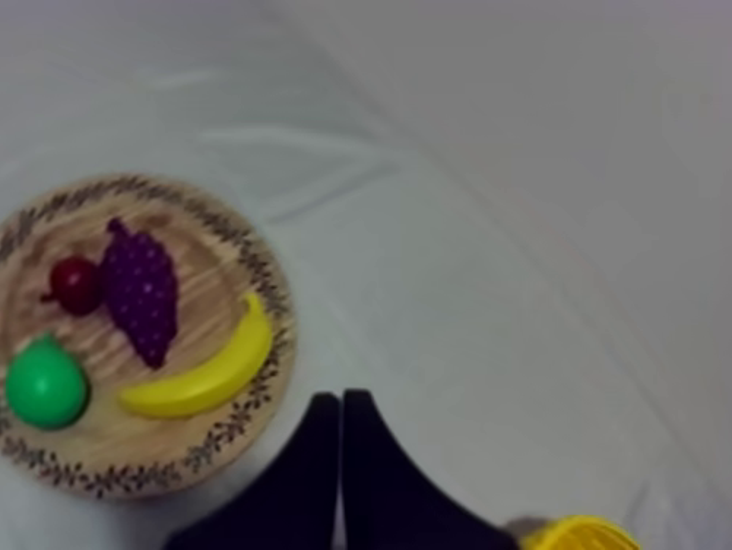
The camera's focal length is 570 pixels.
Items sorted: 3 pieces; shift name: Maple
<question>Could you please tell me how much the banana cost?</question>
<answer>I can't tell its price from the photo.</answer>
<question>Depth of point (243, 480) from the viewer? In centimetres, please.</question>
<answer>It's about 41.5 centimeters away.</answer>
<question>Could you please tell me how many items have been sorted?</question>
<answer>3 pieces</answer>
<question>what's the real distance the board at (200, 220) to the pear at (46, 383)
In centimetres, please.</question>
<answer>approx 21.4 centimeters</answer>
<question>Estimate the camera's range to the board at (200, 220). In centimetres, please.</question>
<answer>Roughly 50.8 centimeters from the viewpoint.</answer>
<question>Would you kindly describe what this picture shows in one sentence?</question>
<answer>A dark gripper points towards a pale, slightly creased surface, with a round wooden plate of toy-like fruit on the left and part of a yellow object at the bottom right.</answer>
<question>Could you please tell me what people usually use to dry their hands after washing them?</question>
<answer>A towel</answer>
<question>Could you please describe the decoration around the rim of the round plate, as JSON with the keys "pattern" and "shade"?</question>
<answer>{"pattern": "leafy vine", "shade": "dark"}</answer>
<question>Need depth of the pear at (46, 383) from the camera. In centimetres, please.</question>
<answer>I'd say 35.5 centimeters.</answer>
